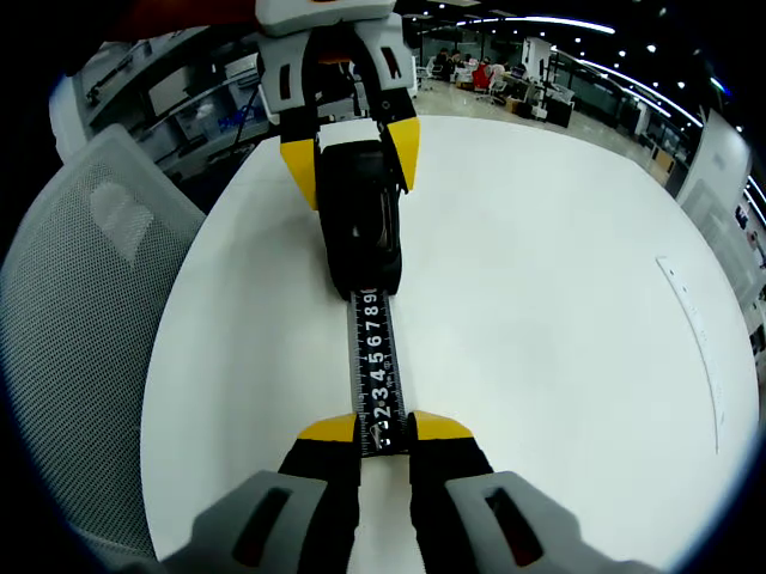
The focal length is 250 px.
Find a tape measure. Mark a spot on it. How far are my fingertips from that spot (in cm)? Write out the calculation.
Where the fingertips would meet: pixel (394, 411), depth: about 12.5 cm
Tape measure: pixel (381, 413), depth: about 11.1 cm
Forward = object depth - fingertip depth = 11.1 - 12.5 = -1.4 cm
Right of the fingertips: about -0.7 cm
Down from the fingertips: about -0.6 cm
Total distance = sqrt(forward^2 + right^2 + down^2) = sqrt((-1.4)^2 + (-0.7)^2 + (-0.6)^2) = 1.7 cm
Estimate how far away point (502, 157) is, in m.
0.31
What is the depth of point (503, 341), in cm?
14.8
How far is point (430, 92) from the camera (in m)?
3.70
